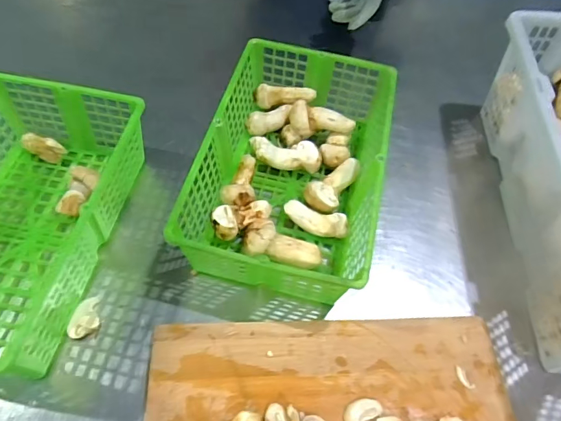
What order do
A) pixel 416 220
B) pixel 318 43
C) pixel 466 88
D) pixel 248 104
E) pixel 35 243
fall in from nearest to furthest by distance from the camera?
pixel 35 243 < pixel 416 220 < pixel 248 104 < pixel 466 88 < pixel 318 43

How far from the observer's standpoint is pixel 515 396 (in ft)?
1.587

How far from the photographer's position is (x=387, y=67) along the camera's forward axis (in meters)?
0.607

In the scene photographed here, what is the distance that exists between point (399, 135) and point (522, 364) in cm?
35.4

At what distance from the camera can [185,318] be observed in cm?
49.9

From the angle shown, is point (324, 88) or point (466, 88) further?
point (466, 88)

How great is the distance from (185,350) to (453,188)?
1.448 feet

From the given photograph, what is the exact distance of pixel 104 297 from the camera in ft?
1.663

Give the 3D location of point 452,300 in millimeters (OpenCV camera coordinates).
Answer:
(214, 111, 536)

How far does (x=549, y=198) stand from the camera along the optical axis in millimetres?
491

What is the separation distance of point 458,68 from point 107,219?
0.647 meters

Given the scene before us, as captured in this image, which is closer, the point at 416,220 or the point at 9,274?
the point at 9,274

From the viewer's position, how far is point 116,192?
0.539m

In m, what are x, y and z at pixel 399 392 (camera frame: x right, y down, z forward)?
(0.126, 0.193, 0.456)

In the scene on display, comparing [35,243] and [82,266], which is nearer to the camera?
[82,266]

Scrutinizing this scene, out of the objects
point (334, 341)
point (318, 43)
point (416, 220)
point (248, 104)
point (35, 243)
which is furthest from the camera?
point (318, 43)

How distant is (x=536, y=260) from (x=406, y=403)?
0.233 meters

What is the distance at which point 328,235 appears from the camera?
54.6 cm

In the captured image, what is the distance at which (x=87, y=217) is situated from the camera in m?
0.464

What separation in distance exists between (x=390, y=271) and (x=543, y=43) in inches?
16.07

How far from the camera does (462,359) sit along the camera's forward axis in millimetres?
480

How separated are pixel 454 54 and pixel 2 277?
80.8 centimetres

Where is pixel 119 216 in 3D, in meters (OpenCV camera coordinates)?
(-0.211, 0.008, 0.564)
